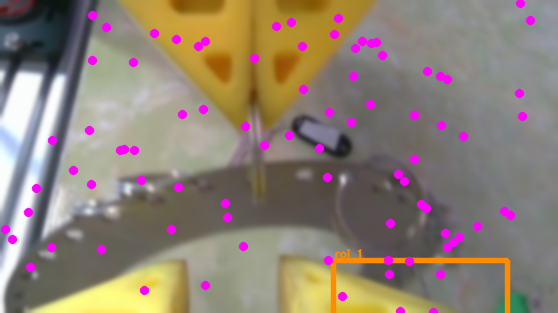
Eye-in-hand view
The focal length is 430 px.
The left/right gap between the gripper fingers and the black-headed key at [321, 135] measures 7 centimetres right.
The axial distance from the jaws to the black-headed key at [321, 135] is 22 centimetres.
